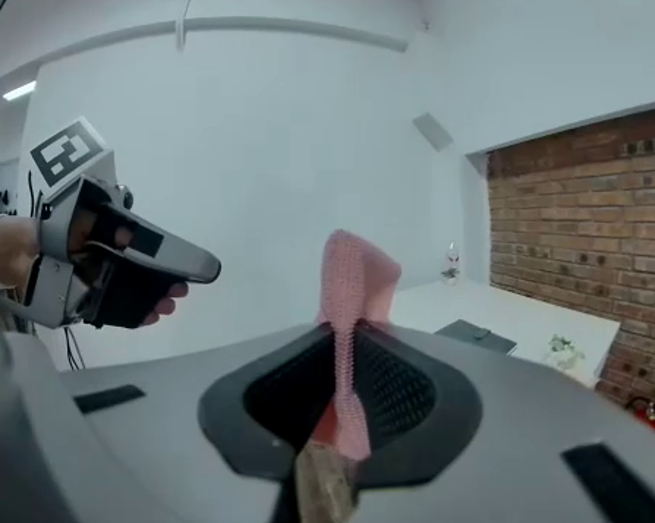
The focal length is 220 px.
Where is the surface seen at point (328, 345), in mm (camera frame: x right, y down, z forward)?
(0, 39, 102)

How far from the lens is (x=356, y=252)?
10.5 cm

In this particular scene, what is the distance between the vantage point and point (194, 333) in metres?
0.953

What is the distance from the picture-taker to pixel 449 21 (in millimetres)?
673

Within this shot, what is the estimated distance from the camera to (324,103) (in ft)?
2.893

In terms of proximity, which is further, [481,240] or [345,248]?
[481,240]

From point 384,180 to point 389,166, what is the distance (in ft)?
0.270

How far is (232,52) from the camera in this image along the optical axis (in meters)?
0.731

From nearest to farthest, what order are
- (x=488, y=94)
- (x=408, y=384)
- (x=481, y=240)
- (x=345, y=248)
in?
(x=408, y=384) → (x=345, y=248) → (x=488, y=94) → (x=481, y=240)

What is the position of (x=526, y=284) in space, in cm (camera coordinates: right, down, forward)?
(96.2, 16.0, 86.9)

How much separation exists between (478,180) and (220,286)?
138.9 cm

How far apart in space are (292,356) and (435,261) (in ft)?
4.015

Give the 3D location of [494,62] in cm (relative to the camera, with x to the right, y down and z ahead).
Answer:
(75.3, -85.1, 57.7)

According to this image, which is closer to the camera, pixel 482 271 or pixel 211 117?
pixel 211 117

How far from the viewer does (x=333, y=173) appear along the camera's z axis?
37.69 inches

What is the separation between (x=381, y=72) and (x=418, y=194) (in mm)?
713

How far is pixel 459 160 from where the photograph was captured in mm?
947

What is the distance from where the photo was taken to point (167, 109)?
73.4cm

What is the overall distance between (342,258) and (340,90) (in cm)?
114.3

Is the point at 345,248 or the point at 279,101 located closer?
the point at 345,248

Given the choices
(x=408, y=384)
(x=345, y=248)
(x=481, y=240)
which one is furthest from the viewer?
(x=481, y=240)

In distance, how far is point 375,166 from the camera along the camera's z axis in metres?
0.994

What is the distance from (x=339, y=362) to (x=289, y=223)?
89.2cm
